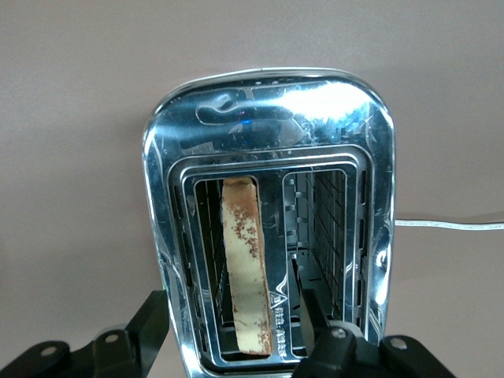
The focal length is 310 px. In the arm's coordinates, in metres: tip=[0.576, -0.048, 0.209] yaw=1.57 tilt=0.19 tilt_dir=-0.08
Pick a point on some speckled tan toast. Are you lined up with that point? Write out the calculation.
Speckled tan toast: at (245, 264)
Spot straight below the gripper: (234, 298)
Offset right in the image ≈ 0.006 m
Offset up in the image ≈ 0.021 m
Image right, in the arm's axes = (cos(yaw), sin(yaw)) = (cos(1.57), sin(1.57)) = (0.001, 1.000)
Image up, in the arm's axes = (-sin(yaw), cos(yaw)) = (-1.000, 0.001)
Move = offset right × image right + offset up × image up = 0.006 × (0.001, 1.000) + 0.021 × (-1.000, 0.001) = (-0.021, 0.006) m
Target = tip + move = (0.576, -0.048) + (-0.021, 0.006) = (0.555, -0.042) m
Distance to move = √((-0.021)² + 0.006²) = 0.022 m
Lined up (within 0.02 m)? 0.022 ≥ 0.02, so no
